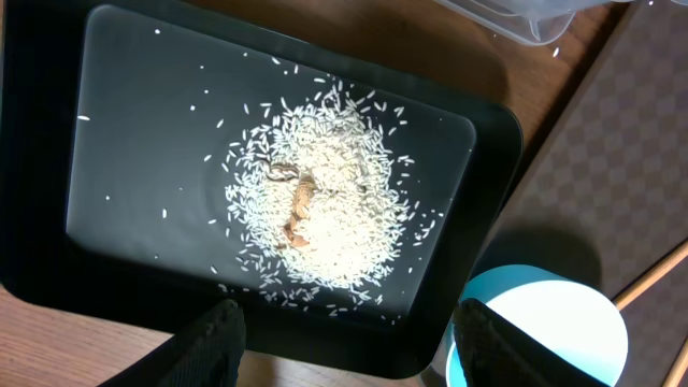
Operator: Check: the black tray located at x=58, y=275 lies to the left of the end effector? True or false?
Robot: true
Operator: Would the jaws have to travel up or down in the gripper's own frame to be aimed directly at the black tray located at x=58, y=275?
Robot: down
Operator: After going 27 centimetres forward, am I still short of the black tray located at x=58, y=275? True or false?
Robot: false
